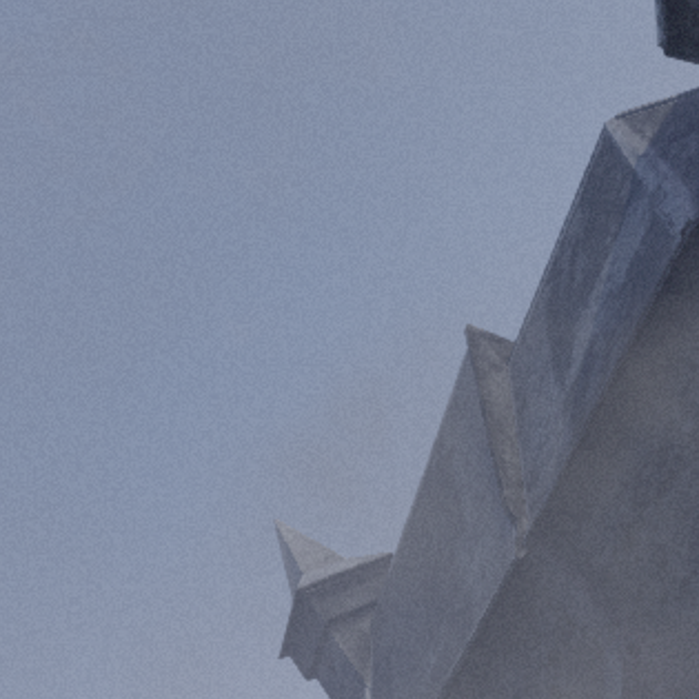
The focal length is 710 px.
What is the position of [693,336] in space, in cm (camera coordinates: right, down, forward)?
(494, -14, 987)

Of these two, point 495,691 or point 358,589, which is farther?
point 358,589

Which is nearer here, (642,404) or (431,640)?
(642,404)

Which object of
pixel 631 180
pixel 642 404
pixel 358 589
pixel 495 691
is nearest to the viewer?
pixel 642 404

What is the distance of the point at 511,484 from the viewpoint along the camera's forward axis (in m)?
13.8

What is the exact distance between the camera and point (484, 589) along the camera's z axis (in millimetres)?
13802

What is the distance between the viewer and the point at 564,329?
13844 mm

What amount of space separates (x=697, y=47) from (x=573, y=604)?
345 inches

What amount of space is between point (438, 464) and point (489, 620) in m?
6.82

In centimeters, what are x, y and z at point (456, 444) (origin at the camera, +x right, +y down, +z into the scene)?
(290, 263, 1839)

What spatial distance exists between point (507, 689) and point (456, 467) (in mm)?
5887

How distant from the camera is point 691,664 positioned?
10437 mm

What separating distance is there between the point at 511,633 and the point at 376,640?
38.8 feet

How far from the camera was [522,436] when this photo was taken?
48.5 ft

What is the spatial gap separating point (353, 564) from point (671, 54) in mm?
22859

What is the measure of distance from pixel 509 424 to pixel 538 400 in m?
1.41

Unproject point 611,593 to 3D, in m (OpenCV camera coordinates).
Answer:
(4.62, 4.30, 11.57)

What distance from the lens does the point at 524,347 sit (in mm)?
16527

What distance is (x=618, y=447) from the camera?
11117 mm

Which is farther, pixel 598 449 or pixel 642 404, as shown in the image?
pixel 598 449

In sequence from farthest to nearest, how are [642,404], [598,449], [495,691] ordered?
1. [495,691]
2. [598,449]
3. [642,404]

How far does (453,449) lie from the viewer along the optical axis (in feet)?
60.8

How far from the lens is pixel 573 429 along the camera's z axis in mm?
11861
